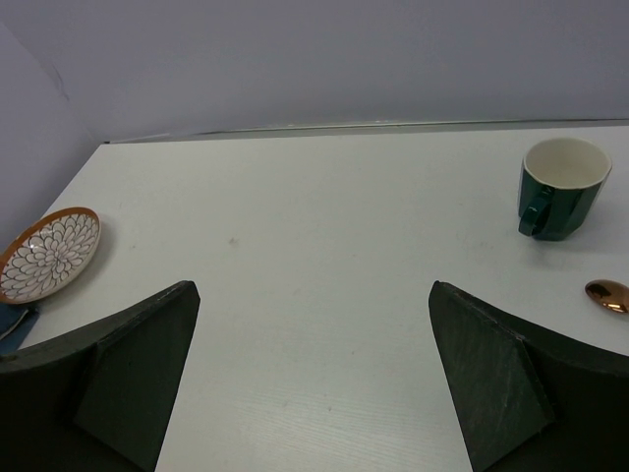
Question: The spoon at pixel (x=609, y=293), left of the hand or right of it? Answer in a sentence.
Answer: The side of the gripper that the spoon at pixel (x=609, y=293) is on is the right.

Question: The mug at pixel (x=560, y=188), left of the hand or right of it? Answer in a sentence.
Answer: The side of the gripper that the mug at pixel (x=560, y=188) is on is the right.

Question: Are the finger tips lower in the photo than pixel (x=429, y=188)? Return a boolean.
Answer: True.

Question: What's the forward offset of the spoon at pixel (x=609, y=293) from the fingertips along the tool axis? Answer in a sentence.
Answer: To be level with the spoon at pixel (x=609, y=293), the gripper must still advance 148 millimeters.

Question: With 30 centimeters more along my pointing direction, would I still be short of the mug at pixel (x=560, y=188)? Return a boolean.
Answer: false

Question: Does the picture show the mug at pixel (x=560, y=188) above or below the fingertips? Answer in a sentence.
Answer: In the picture, the mug at pixel (x=560, y=188) is above the fingertips.

